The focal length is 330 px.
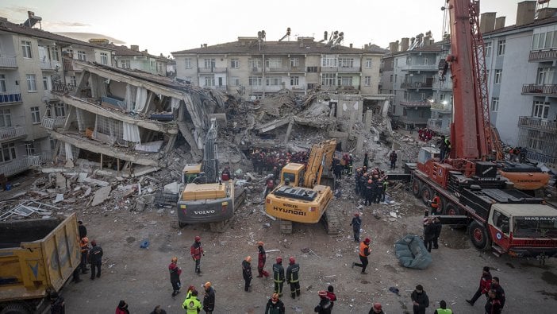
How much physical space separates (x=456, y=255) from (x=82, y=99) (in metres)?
22.1

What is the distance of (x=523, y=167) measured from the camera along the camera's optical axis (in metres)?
15.3

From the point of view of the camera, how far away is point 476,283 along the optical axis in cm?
1021

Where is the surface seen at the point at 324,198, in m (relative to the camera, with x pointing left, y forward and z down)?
(-1.82, 13.25, 1.65)

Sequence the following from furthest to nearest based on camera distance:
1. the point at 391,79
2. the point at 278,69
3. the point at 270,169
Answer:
the point at 391,79
the point at 278,69
the point at 270,169

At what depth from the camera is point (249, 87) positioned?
42.3 meters

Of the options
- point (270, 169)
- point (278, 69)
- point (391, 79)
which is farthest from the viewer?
point (391, 79)

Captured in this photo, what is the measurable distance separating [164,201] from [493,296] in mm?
13587

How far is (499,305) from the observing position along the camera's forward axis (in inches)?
311

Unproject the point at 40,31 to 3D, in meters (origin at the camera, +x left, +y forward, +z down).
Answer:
(19.55, 27.27, -10.31)

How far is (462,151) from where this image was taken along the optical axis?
14391 millimetres

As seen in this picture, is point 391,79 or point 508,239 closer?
point 508,239

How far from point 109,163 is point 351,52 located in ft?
103

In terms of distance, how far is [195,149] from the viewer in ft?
68.9

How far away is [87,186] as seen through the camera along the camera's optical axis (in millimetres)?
18875

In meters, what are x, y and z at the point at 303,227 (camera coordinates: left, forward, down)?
(-1.05, 13.88, 2.96)

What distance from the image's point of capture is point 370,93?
42969mm

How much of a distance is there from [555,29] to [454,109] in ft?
48.2

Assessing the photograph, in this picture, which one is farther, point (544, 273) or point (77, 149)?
point (77, 149)

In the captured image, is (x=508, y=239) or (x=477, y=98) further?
(x=477, y=98)

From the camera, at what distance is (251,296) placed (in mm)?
9633

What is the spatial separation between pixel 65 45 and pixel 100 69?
11.0 m

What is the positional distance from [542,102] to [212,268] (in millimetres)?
26838
